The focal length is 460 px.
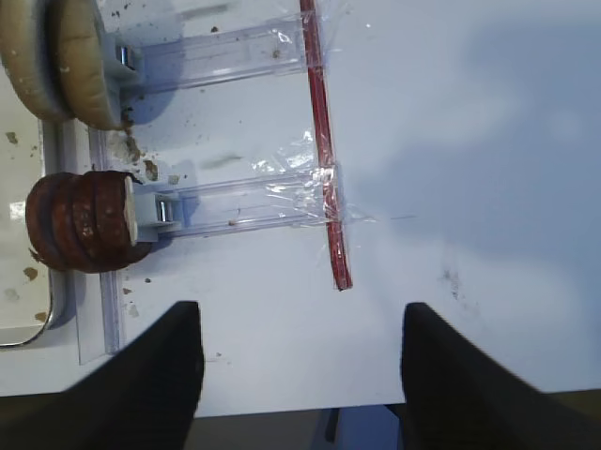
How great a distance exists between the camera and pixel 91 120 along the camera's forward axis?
11.17 inches

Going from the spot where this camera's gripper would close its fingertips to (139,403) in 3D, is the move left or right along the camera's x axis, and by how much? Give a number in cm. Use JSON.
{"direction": "left", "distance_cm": 2.8}

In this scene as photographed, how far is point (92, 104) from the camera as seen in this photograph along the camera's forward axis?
269mm

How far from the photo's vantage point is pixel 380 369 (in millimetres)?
300

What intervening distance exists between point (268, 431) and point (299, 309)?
3.51 inches

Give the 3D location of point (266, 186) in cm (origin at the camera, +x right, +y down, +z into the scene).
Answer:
(-2.6, -1.7, 32.0)

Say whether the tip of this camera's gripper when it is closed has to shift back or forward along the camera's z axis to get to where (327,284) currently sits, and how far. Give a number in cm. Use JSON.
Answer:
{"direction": "forward", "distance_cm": 19.0}

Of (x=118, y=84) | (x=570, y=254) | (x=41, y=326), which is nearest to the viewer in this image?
(x=570, y=254)

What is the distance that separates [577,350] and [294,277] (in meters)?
0.18

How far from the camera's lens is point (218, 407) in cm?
31.5

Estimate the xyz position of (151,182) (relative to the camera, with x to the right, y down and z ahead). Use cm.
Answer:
(-11.0, -2.1, 33.3)

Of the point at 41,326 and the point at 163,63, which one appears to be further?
the point at 163,63

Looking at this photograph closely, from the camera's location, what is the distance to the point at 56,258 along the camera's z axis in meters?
0.28

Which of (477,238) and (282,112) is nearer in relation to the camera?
(477,238)

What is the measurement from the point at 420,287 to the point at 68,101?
0.24m

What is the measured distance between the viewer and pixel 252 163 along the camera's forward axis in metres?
0.32

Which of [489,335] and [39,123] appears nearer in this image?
[489,335]

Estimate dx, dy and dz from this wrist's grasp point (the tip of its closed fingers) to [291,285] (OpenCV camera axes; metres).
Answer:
(-0.008, 0.018, 0.193)

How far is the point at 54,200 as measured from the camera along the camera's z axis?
276 mm

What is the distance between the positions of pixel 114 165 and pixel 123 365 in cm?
27.9

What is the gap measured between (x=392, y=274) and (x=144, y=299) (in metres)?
0.17

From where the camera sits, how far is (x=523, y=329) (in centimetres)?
28.9

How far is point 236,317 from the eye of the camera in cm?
31.7

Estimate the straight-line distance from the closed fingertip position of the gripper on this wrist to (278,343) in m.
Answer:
0.20

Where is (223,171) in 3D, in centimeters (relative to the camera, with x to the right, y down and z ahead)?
(-5.6, -2.8, 32.5)

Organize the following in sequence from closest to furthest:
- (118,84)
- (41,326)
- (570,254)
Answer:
(570,254) < (41,326) < (118,84)

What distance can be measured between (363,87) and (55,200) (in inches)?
8.19
